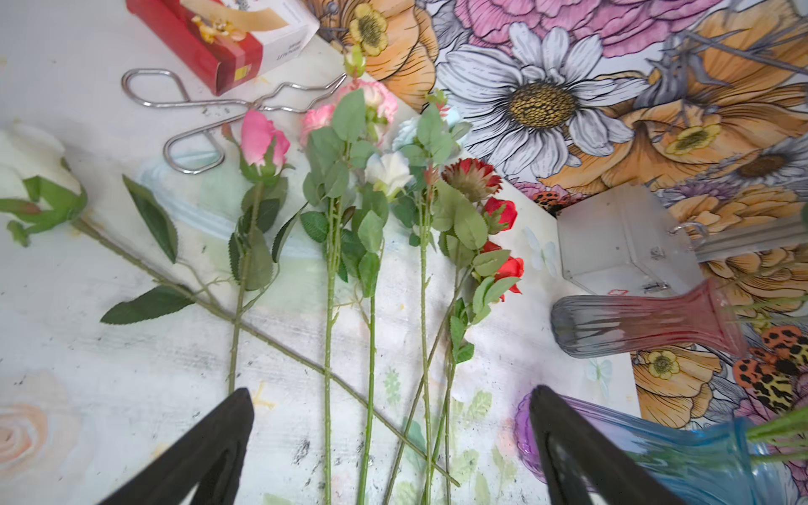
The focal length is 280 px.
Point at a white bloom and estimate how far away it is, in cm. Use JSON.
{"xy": [388, 174], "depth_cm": 33.6}
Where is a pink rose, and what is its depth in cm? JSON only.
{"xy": [318, 116], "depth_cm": 30.6}
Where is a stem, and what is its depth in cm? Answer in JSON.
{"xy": [259, 186], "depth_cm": 27.8}
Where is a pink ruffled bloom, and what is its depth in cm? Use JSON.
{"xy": [259, 132], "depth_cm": 26.7}
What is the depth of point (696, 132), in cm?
45.4
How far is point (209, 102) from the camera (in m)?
0.291
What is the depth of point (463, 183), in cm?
42.7
